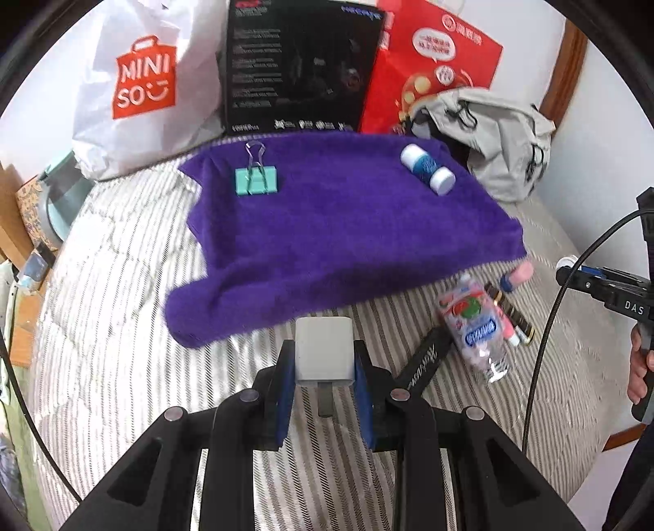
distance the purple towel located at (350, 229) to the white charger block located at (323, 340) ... 15 cm.
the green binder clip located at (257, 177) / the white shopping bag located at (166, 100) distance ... 16 cm.
